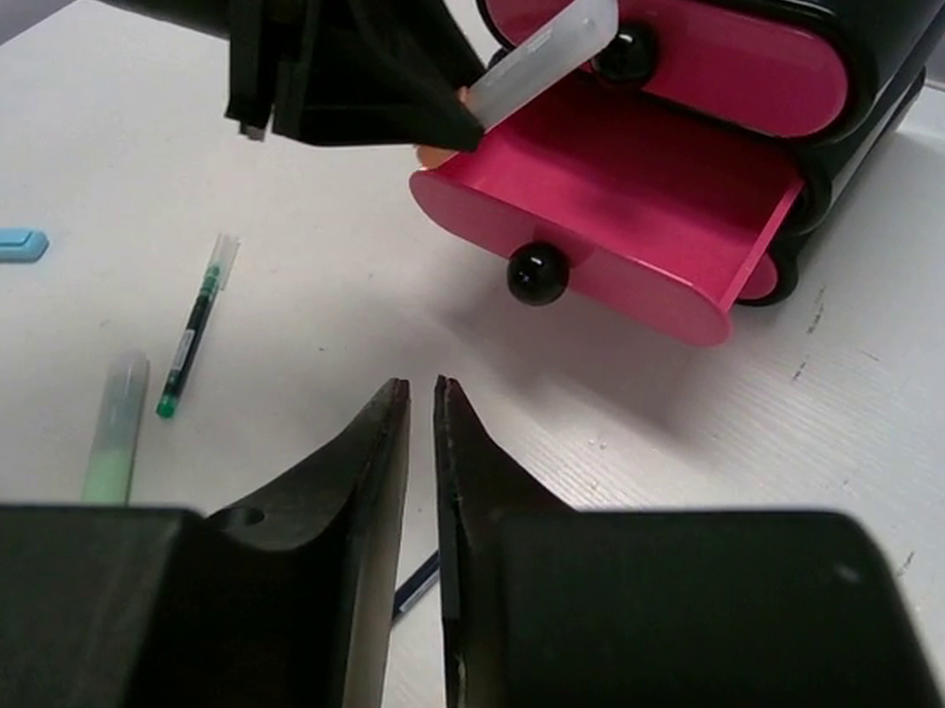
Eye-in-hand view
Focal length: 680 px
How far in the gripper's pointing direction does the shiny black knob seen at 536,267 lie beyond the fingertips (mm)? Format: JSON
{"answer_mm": 136}
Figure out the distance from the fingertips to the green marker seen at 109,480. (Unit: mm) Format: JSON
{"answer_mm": 301}
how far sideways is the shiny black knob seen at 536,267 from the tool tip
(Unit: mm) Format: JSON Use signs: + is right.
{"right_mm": 45}
